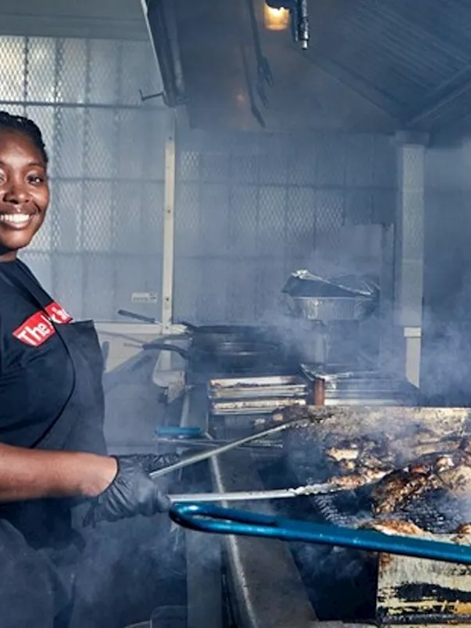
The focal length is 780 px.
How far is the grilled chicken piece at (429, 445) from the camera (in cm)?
283.2
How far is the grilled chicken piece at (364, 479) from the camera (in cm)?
239.3
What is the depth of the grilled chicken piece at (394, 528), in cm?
178.4
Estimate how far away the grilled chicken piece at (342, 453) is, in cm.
262.7
